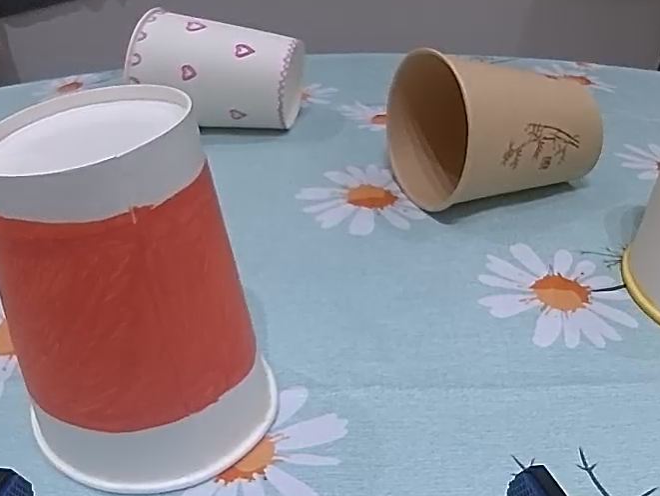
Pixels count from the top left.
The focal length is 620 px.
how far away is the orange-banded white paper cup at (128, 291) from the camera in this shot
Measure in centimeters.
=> Roughly 12.9 cm.
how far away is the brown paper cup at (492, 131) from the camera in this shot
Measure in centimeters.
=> Roughly 22.1 cm.
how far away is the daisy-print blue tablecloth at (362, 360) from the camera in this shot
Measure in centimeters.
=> Roughly 19.4 cm.
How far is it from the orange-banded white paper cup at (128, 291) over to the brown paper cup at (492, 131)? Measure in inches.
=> Roughly 6.5 in.
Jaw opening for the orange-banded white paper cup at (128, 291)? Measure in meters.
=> About 0.058 m.
